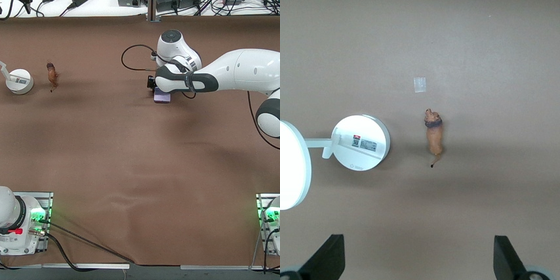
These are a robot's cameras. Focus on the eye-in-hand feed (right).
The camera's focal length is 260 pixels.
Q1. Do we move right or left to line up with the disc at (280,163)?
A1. The disc at (280,163)? left.

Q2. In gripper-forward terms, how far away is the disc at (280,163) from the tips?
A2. 17 cm along the approach axis.

